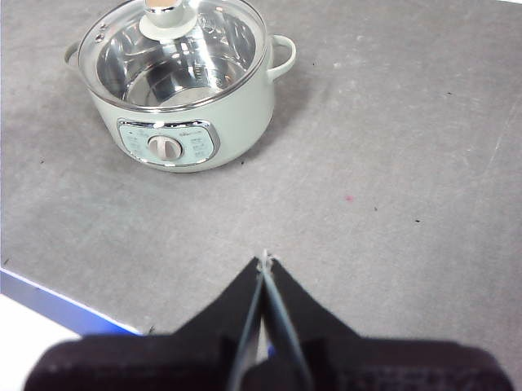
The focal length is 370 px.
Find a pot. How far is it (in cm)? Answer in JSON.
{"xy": [183, 106], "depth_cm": 40.8}
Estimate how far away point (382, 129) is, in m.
0.548
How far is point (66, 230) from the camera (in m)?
0.487
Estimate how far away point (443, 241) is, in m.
0.452
